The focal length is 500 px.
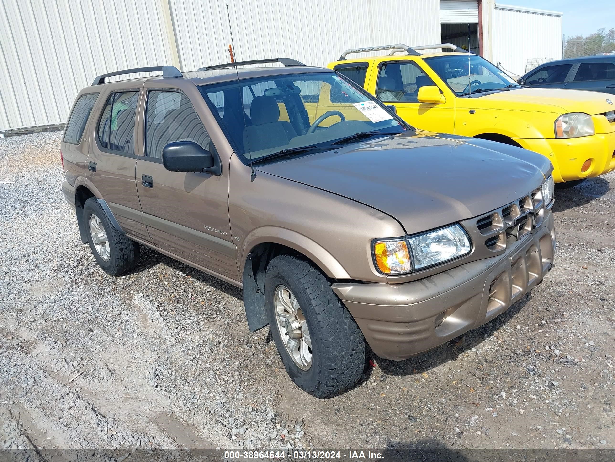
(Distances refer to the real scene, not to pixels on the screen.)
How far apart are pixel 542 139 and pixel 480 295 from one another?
3.48 metres

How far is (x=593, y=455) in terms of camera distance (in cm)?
234

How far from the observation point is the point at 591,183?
6.88 metres

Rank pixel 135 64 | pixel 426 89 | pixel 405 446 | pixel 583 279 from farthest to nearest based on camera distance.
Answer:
pixel 135 64
pixel 426 89
pixel 583 279
pixel 405 446

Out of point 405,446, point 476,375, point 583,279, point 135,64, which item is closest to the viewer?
point 405,446

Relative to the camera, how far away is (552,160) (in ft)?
17.4

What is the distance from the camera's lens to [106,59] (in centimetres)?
1462

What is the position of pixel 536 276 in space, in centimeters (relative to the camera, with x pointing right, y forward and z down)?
(134, 292, 27)

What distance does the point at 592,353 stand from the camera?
308cm

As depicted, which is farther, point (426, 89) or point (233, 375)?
point (426, 89)

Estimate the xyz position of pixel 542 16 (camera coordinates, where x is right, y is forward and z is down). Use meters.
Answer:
(13.91, 29.66, -12.71)

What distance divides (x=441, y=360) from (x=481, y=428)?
2.17 feet

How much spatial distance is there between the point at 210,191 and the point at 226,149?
0.30 meters

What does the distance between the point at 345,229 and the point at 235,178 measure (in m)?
0.96

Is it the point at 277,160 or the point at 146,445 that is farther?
the point at 277,160

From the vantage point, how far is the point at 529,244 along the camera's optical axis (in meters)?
2.85

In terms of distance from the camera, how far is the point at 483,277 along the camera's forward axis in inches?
100

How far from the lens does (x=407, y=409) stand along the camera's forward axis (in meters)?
2.81

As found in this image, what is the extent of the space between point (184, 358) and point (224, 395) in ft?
1.88

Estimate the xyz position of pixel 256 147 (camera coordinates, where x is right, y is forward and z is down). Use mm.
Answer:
(-337, 3291, -551)

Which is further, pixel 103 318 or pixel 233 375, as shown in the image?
pixel 103 318

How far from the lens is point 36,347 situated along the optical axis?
12.7 ft

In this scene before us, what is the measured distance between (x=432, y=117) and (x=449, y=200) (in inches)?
160
